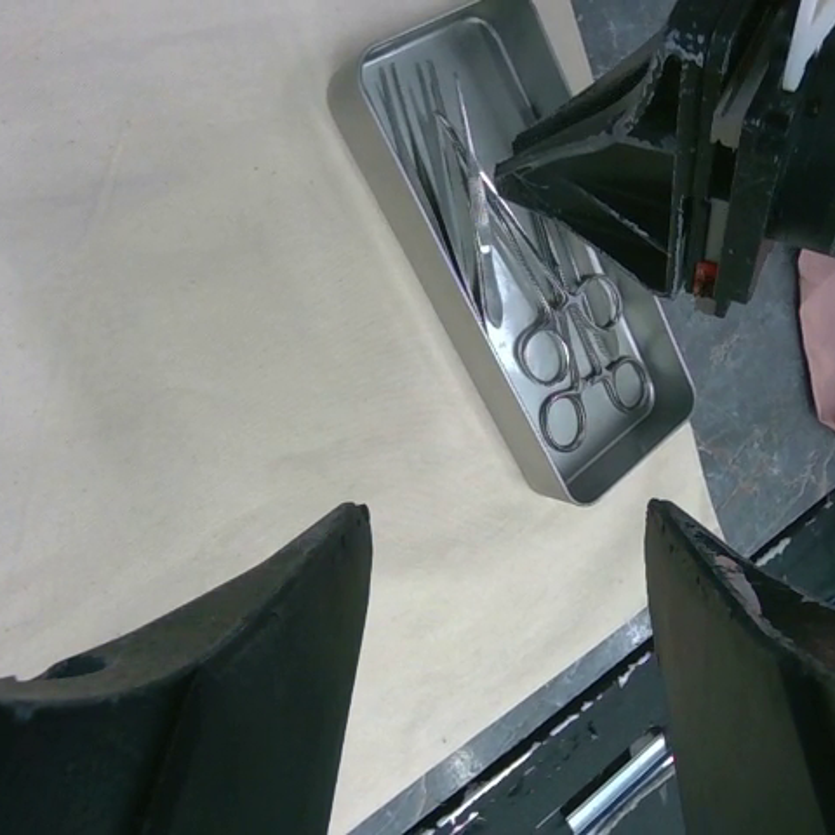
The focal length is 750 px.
[request] hmm, the cloth @ column 110, row 357... left of my hand or right?
[reply] Left
[request] Which side of the fingers is the tray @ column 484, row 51 on, and how far over? Round it.
[reply] 1cm to the left
